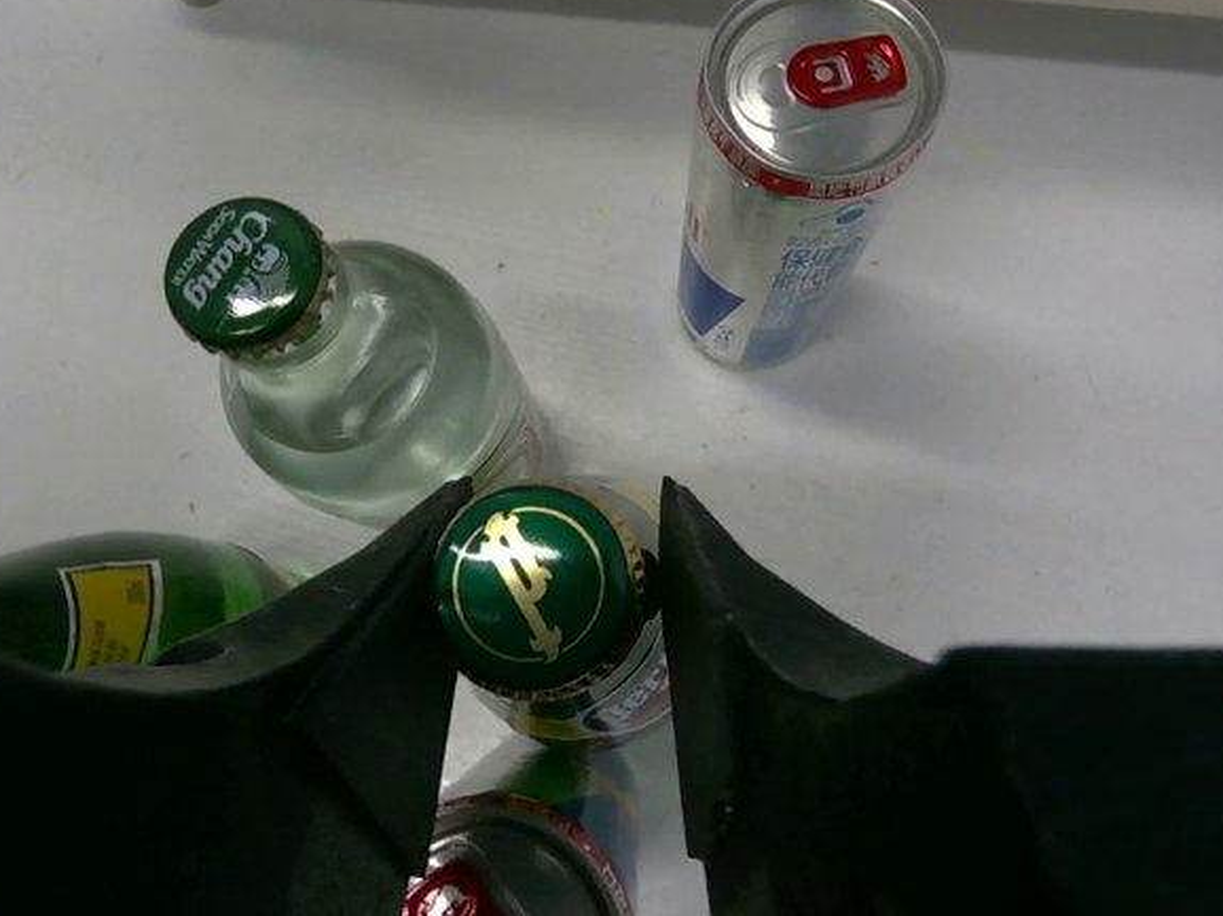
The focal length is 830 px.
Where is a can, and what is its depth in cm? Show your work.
Position in the image: (819, 102)
Edges: (694, 138), (889, 203)
Span in the image = √((889 − 694)² + (203 − 138)²) = 206 px
Actual span ≈ 4.6 cm
Distance from the camera = focal length × actual span ÷ span in the image = 830 × 4.6 ÷ 206 = 18.5 cm
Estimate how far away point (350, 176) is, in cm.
32.7
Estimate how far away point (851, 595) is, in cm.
27.6
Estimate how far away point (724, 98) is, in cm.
17.9
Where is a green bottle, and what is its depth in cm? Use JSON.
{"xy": [96, 599], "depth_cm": 17.4}
